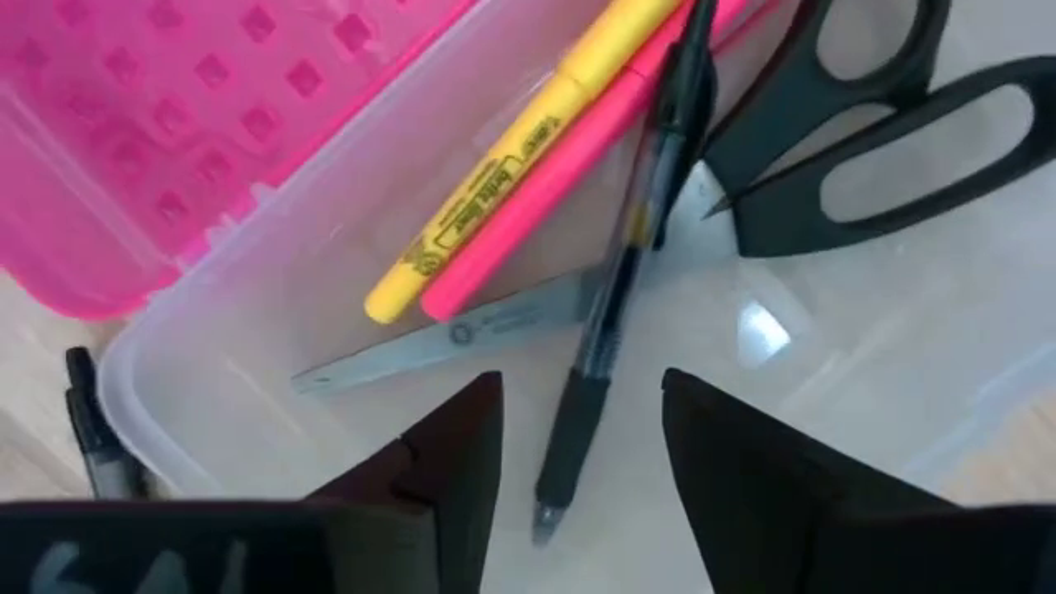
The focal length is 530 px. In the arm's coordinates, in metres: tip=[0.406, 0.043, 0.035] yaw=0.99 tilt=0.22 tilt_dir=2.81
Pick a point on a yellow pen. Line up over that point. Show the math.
Yellow pen: at (471, 200)
Spot straight below the gripper: (581, 370)
Gap right in the picture ≈ -0.024 m
Gap up in the picture ≈ 0.039 m
Picture right, in the arm's axes = (cos(yaw), sin(yaw)) = (cos(0.99), sin(0.99)) = (0.549, 0.836)
Picture up, in the arm's axes = (-sin(yaw), cos(yaw)) = (-0.836, 0.549)
Move = gap right × picture right + gap up × picture up = -0.024 × (0.549, 0.836) + 0.039 × (-0.836, 0.549) = (-0.046, 0.001) m
New position = tip + move = (0.406, 0.043) + (-0.046, 0.001) = (0.360, 0.044) m
Length of the move = √((-0.046)² + 0.001²) = 0.046 m
Lined up before the move (within 0.02 m)? 0.046 ≥ 0.02, so no
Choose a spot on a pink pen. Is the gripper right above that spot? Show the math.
Pink pen: at (603, 124)
Spot straight below the gripper: (581, 370)
Gap right in the picture ≈ 0.003 m
Gap up in the picture ≈ 0.055 m
Picture right, in the arm's axes = (cos(yaw), sin(yaw)) = (cos(0.99), sin(0.99)) = (0.549, 0.836)
Picture up, in the arm's axes = (-sin(yaw), cos(yaw)) = (-0.836, 0.549)
Move = gap right × picture right + gap up × picture up = 0.003 × (0.549, 0.836) + 0.055 × (-0.836, 0.549) = (-0.044, 0.033) m
New position = tip + move = (0.406, 0.043) + (-0.044, 0.033) = (0.362, 0.076) m
Length of the move = √((-0.044)² + 0.033²) = 0.055 m
Lined up (within 0.02 m)? 0.055 ≥ 0.02, so no
